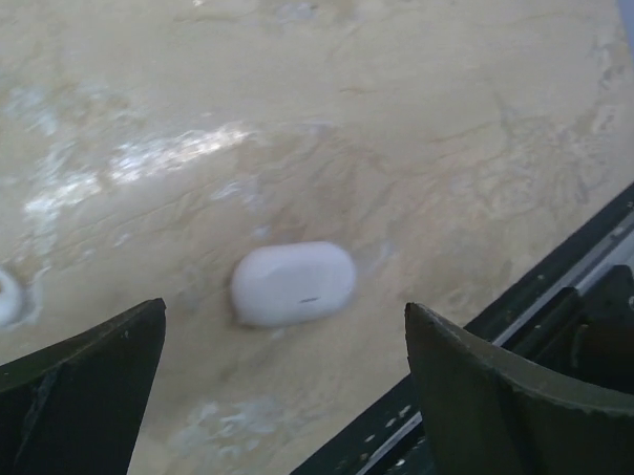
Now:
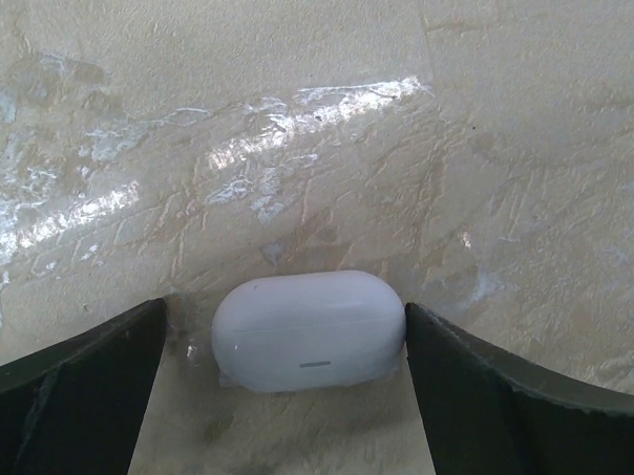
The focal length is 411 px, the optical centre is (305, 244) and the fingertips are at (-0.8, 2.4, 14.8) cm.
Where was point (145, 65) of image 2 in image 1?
[162, 99]
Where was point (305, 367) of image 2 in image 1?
[302, 303]
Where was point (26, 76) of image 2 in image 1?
[66, 100]
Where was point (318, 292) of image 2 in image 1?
[304, 252]
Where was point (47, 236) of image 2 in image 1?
[84, 228]
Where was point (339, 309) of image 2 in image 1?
[319, 262]
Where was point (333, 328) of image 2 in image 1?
[317, 275]
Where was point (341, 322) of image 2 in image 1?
[321, 271]
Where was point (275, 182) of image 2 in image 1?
[257, 185]
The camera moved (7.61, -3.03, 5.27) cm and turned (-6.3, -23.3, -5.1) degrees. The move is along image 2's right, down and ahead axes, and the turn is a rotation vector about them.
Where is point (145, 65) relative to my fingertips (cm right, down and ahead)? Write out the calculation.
Same point in image 1: (162, 99)
Lens distortion: small
Without the rotation = (162, 99) rotated by (6.3, 23.3, 5.1) degrees = (347, 49)
Shift in x = 347 - 145 = 202 px
Pixels from centre = 347 - 305 = 42 px
Depth = (focal length * move right - pixels from centre * move ahead) / shift = (411 * 7.61 - 42 * 5.27) / 202 = (3127.71 - 221.34) / 202 = 2906.37 / 202 = 14.4 cm
Right of the camera: about -5.7 cm
Down from the camera: about -6.4 cm
Offset = (right, down, depth) - fingertips = (-5.7, -6.4, 14.4) - (-0.8, 2.4, 14.8) = (-4.9, -8.8, -0.4) cm
Would the fingertips close on that exact spot? no
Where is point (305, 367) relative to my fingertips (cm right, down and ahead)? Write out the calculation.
Same point in image 1: (302, 303)
Lens distortion: small
Without the rotation = (302, 303) rotated by (6.3, 23.3, 5.1) degrees = (474, 267)
Shift in x = 474 - 305 = 169 px
Pixels from centre = 474 - 305 = 169 px
Depth = (focal length * move right - pixels from centre * move ahead) / shift = (411 * 7.61 - 169 * 5.27) / 169 = (3127.71 - 890.63) / 169 = 2237.08 / 169 = 13.2 cm
Right of the camera = (x - centre x) * depth / focal length = (305 - 305) * 13.2 / 411 = 0.0 cm
Down from the camera = (y - centre y) * depth / focal length = (367 - 244) * 13.2 / 411 = 4.0 cm
Offset = (right, down, depth) - fingertips = (0.0, 4.0, 13.2) - (-0.8, 2.4, 14.8) = (0.8, 1.6, -1.6) cm
Would the fingertips close on that exact spot? yes
